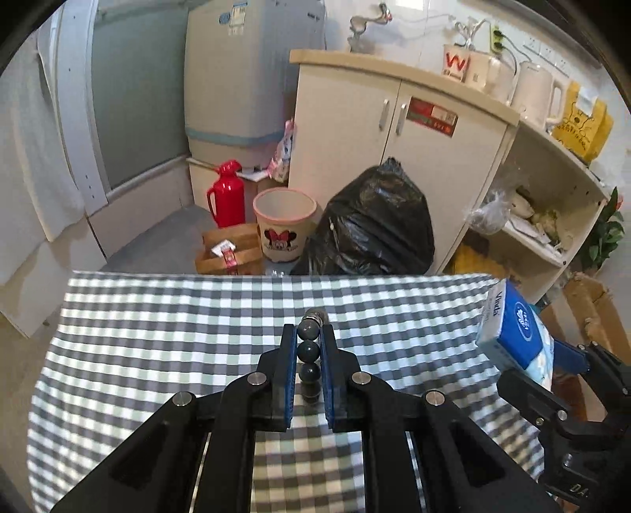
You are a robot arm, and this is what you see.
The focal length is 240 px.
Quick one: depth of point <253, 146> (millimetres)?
I'd say 833 mm.

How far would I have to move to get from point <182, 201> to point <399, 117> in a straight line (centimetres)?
112.1 cm

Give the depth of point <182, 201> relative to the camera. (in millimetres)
Its depth is about 1163 mm.

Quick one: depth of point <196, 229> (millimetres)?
Close to 1085 mm.

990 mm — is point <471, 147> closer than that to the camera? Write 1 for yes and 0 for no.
1

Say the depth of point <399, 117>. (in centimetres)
Close to 57.0 cm.

